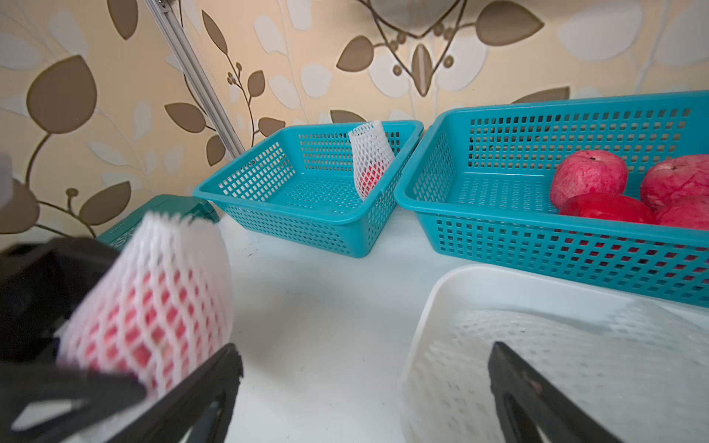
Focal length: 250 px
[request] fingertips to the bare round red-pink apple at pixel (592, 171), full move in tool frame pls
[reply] 0.271 m right, 0.003 m up, 0.223 m forward.
